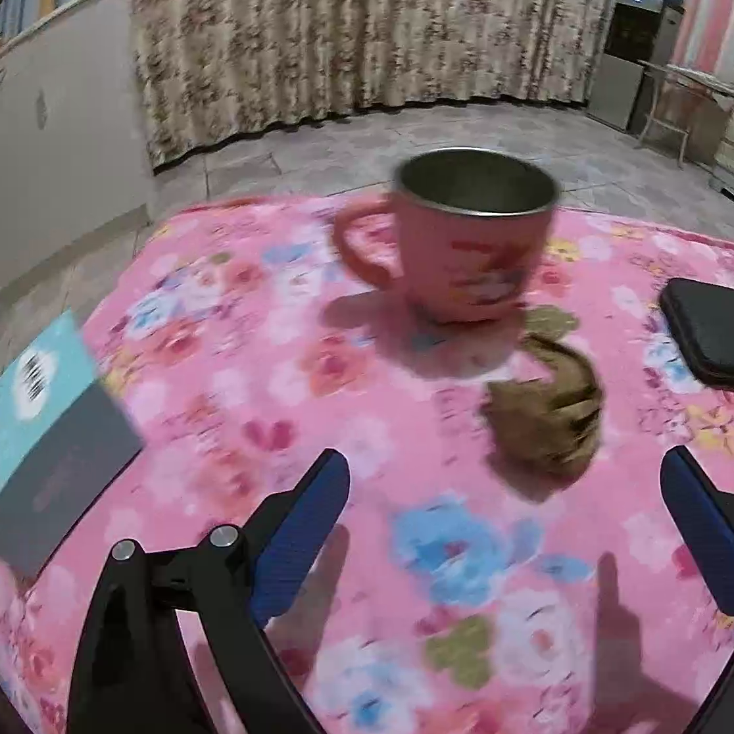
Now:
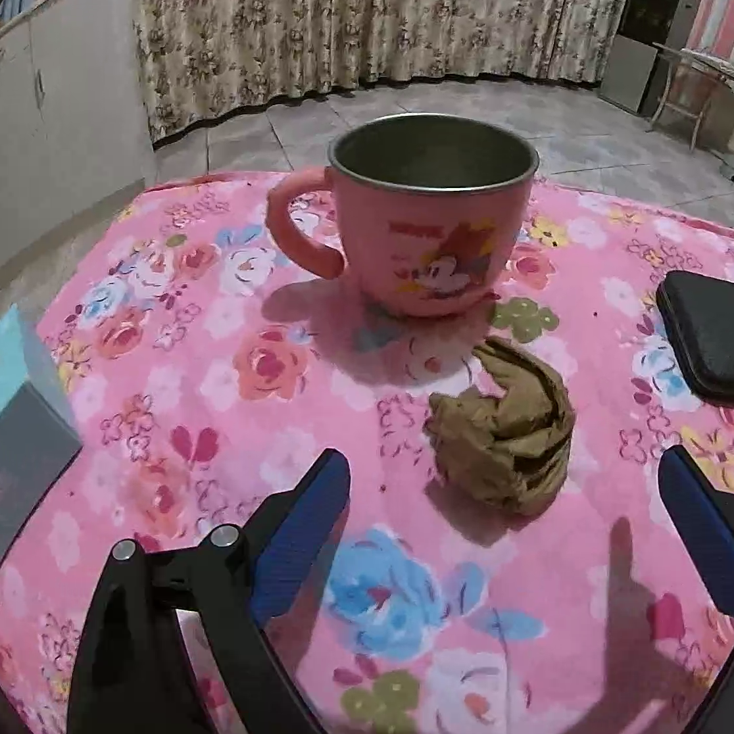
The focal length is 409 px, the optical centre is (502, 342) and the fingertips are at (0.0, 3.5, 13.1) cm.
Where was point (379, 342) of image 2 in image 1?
[431, 343]
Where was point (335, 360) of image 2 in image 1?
[395, 358]
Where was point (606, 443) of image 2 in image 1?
[627, 419]
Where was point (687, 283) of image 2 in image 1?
[684, 288]
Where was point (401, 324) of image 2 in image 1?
[446, 329]
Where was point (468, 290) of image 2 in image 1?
[507, 298]
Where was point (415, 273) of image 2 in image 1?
[469, 283]
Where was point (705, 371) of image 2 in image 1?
[705, 360]
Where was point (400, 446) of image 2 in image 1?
[460, 427]
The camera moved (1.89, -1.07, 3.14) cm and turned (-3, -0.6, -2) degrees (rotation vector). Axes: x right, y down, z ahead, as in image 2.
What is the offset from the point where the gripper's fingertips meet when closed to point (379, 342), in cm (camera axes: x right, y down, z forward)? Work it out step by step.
Match in image 1: (431, 343)
Lens distortion: small
With the camera's turn undone = (431, 343) rotated by (3, 0.6, 2) degrees = (436, 319)
Parallax in x = 436 - 379 = 57 px
Pixels from centre = 436 - 502 = -66 px
Depth = (focal length * move right - pixels from centre * move ahead) / parallax = (409 * 1.89 - (-66) * 3.14) / 57 = (773.01 - (-207.24)) / 57 = 980.25 / 57 = 17.2 cm
Right of the camera ~ -5.4 cm
Down from the camera ~ 0.0 cm
Offset = (right, down, depth) - fingertips = (-5.4, 0.0, 17.2) - (0.0, 3.5, 13.1) = (-5.4, -3.5, 4.1) cm
Between the fingers? no
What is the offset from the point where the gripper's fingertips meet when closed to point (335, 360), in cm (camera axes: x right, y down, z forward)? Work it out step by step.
Match in image 1: (395, 358)
Lens distortion: too large to triangulate
Depth ~ 15.4 cm
Right of the camera ~ -6.7 cm
Down from the camera ~ 0.7 cm
Offset = (right, down, depth) - fingertips = (-6.7, 0.7, 15.4) - (0.0, 3.5, 13.1) = (-6.7, -2.8, 2.3) cm
Between the fingers? no
